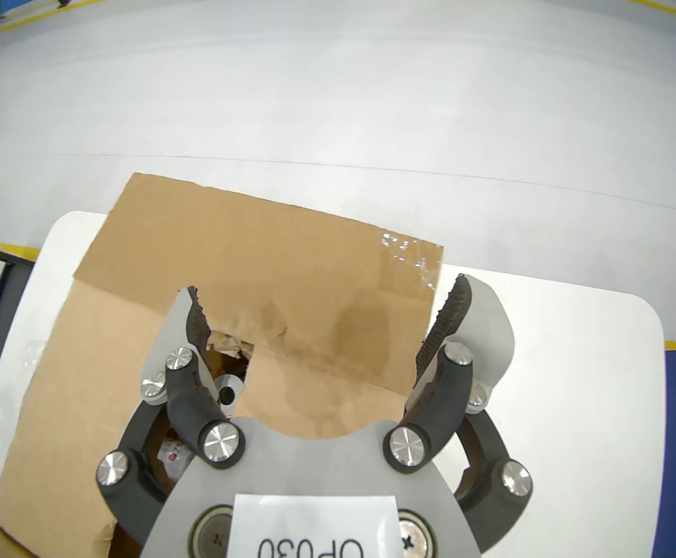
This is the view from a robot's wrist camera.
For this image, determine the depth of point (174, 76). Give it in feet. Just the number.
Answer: 5
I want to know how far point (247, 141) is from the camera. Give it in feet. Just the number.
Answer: 4
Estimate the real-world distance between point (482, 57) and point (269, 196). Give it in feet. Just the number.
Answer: 4
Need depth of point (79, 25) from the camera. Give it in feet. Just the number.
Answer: 6
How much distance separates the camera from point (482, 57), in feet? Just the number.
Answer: 4
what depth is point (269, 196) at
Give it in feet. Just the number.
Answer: 4
